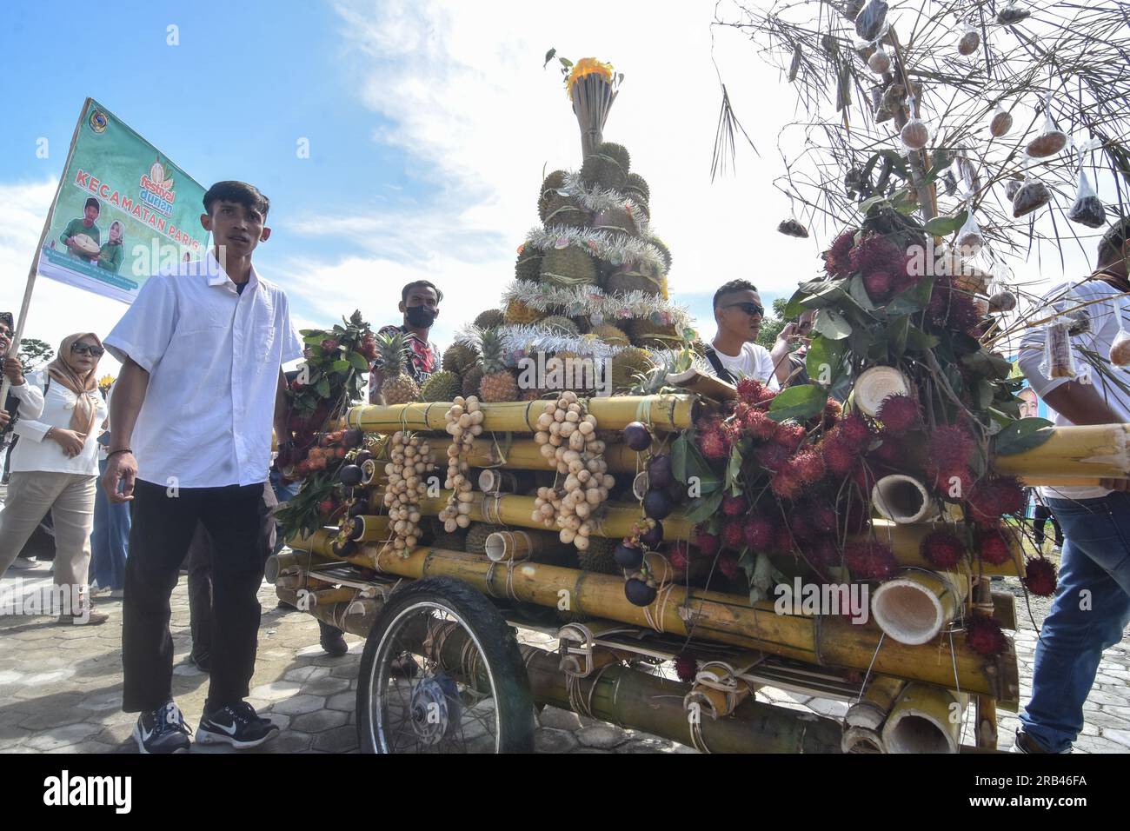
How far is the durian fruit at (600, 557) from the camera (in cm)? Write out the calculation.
Edges: (576, 555), (615, 555)
Physical span ~ 15.0 cm
Span in pixels = 615 - 576 = 39 px
Focal length ~ 640 px
Distance = focal length * physical span / span in pixels = 640 * 15.0 / 39 = 246.2 cm
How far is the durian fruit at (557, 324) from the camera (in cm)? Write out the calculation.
Edges: (541, 320), (580, 332)
Physical span ~ 21.9 cm
Span in pixels = sqrt((580 - 541)**2 + (332 - 320)**2) = 41 px
Distance = focal length * physical span / span in pixels = 640 * 21.9 / 41 = 341.9 cm
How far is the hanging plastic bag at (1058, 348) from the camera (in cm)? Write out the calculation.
Edges: (1061, 317), (1066, 379)
Physical span ~ 17.8 cm
Span in pixels = sqrt((1066 - 1061)**2 + (379 - 317)**2) = 62 px
Distance = focal length * physical span / span in pixels = 640 * 17.8 / 62 = 183.7 cm
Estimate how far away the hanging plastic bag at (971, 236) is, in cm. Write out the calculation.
Edges: (967, 213), (981, 249)
Physical span ~ 11.2 cm
Span in pixels = sqrt((981 - 967)**2 + (249 - 213)**2) = 39 px
Distance = focal length * physical span / span in pixels = 640 * 11.2 / 39 = 183.8 cm
